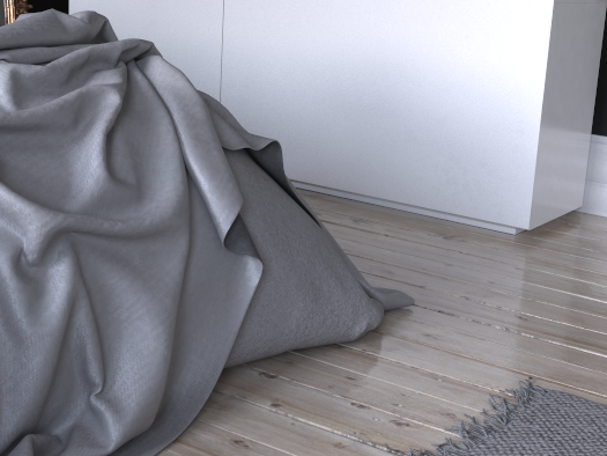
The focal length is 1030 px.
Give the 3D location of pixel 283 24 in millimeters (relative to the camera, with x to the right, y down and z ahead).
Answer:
(-78, -824, 4165)

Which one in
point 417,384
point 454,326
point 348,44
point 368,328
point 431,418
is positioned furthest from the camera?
point 348,44

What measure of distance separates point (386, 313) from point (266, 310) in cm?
58

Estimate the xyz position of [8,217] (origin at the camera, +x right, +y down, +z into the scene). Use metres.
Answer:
(-0.53, -0.02, 1.92)

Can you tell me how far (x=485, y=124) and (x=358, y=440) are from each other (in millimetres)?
1867

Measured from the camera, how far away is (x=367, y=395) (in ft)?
7.69

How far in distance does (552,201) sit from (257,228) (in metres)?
1.77

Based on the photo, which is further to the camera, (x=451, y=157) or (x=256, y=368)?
(x=451, y=157)

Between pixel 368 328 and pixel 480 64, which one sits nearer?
pixel 368 328

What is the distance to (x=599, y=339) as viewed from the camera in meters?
2.76

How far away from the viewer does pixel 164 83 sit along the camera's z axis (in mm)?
2415

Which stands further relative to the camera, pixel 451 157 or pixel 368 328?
pixel 451 157

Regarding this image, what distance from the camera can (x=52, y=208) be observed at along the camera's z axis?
2.02m

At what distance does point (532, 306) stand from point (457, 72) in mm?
1102

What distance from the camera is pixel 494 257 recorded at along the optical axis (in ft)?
11.4

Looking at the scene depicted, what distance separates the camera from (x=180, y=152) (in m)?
2.28

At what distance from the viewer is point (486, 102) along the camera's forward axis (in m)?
3.70

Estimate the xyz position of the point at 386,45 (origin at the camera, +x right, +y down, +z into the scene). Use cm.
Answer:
(32, -70, 390)

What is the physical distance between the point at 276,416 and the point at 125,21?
2.88m

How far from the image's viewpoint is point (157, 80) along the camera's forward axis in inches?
95.7

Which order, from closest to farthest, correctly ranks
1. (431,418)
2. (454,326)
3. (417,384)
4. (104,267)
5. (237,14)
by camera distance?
1. (104,267)
2. (431,418)
3. (417,384)
4. (454,326)
5. (237,14)

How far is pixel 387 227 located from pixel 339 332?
1271 mm

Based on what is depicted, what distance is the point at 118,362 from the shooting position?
2.06 meters
